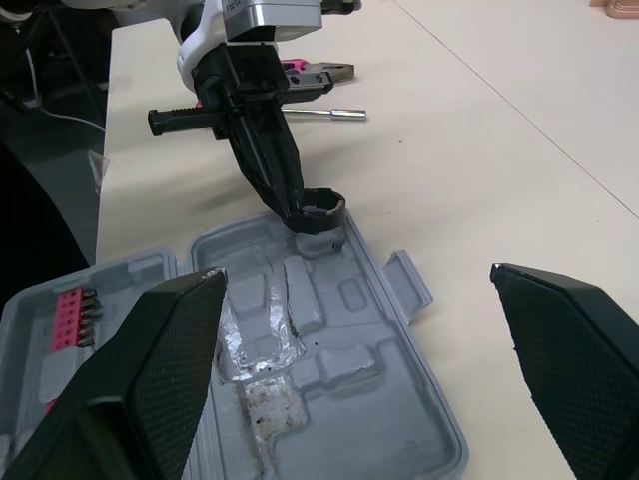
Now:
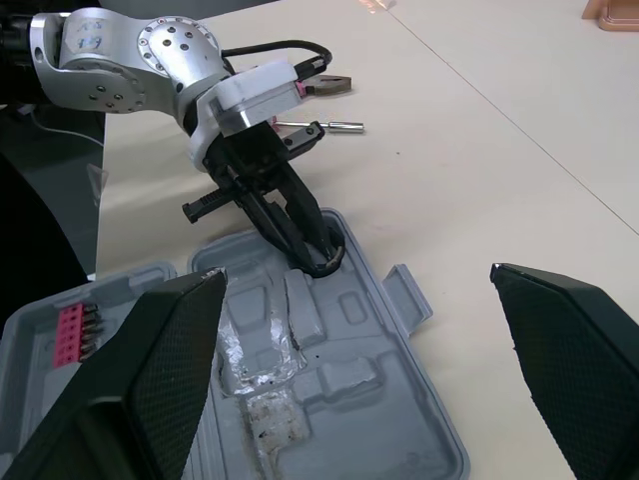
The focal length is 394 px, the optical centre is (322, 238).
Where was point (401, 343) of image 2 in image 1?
[401, 331]
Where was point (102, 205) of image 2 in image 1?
[102, 191]
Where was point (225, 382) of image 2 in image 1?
[223, 368]
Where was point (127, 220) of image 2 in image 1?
[127, 207]
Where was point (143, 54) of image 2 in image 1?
moved
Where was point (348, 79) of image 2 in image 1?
[352, 67]
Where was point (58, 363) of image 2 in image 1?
[56, 347]
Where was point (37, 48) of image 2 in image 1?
moved
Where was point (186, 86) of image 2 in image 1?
moved
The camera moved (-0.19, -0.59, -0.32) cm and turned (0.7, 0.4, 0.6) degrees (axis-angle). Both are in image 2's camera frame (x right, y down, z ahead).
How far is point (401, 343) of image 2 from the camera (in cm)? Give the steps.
Match in image 1: (401, 331)
Lens distortion: small
Corrected for the turn = (401, 331) rotated by (-0.7, -0.4, -0.6) degrees = (399, 335)
Shift in y = 335 − 343 = -8 px, too small to triangulate
Depth by eye ≈ 24.6 cm
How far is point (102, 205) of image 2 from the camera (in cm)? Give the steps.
Match in image 1: (102, 191)
Lens distortion: small
Corrected for the turn = (102, 191) rotated by (-0.7, -0.4, -0.6) degrees = (98, 198)
Shift in y = 198 − 205 = -7 px, too small to triangulate
Depth by eye ≈ 39.4 cm
